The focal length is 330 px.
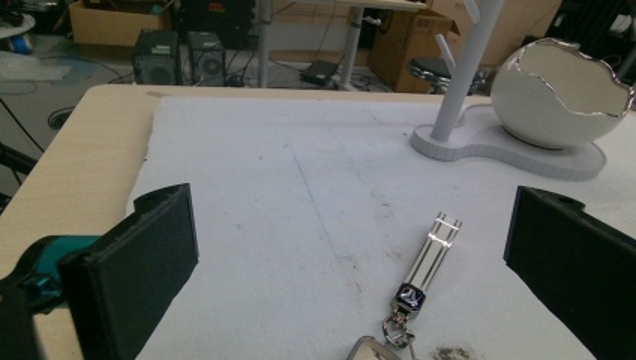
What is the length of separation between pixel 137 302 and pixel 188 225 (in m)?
0.026

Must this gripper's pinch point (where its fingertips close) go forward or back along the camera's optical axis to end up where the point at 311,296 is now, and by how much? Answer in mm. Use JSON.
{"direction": "forward", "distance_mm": 82}

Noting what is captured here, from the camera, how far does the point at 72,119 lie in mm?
350

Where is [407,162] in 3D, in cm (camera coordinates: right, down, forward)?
(9.2, -1.8, 33.7)

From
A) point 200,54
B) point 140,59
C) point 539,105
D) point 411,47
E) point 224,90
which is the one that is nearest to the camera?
point 539,105

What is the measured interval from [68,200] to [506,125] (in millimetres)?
452

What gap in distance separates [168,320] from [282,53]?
2.582 meters

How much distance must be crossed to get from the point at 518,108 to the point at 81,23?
8.591ft

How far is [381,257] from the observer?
228 mm

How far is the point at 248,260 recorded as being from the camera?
0.210 meters

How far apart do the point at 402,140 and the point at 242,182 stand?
0.643 feet

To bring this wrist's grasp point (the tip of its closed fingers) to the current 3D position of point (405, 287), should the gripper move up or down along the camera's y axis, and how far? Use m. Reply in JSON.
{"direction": "down", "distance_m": 0.058}

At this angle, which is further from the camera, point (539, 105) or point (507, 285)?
point (539, 105)

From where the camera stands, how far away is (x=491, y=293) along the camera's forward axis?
0.216 m

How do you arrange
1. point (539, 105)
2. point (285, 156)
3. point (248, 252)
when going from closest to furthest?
point (248, 252)
point (285, 156)
point (539, 105)

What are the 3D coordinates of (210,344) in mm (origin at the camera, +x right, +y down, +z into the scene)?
(-55, 84, 165)

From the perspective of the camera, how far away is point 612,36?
230.8 cm

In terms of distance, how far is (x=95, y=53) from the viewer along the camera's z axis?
2251mm

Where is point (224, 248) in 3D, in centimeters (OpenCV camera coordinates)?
(-6.2, 4.5, 21.5)

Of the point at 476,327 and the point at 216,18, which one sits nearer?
the point at 476,327

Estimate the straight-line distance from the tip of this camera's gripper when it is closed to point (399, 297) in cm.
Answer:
10.7

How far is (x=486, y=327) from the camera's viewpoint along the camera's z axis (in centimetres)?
19.4

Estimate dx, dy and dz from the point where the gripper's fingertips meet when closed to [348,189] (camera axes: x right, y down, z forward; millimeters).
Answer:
(17, 1, 172)

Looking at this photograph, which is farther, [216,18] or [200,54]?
[216,18]

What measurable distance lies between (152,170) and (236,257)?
0.118 metres

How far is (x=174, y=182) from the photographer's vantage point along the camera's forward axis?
0.858 ft

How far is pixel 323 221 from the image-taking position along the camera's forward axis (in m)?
0.249
